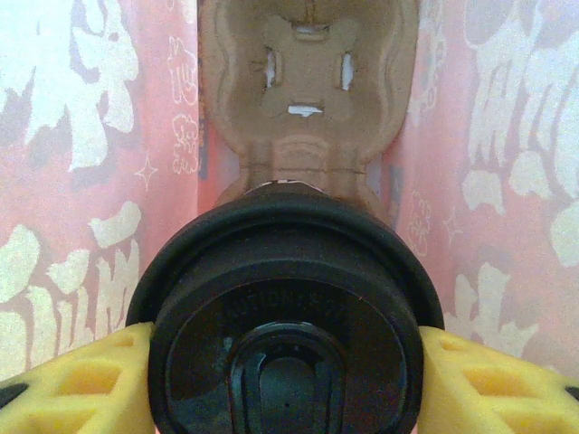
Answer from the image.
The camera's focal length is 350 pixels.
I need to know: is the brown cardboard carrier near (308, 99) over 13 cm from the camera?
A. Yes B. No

A

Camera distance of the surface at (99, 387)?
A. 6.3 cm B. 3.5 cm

A

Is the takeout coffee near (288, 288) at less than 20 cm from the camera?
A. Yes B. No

A

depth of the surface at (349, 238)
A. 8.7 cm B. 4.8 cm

A

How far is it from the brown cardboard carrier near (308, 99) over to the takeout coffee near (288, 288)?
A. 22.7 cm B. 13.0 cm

B

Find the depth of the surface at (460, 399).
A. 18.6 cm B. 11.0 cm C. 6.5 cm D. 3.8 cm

C

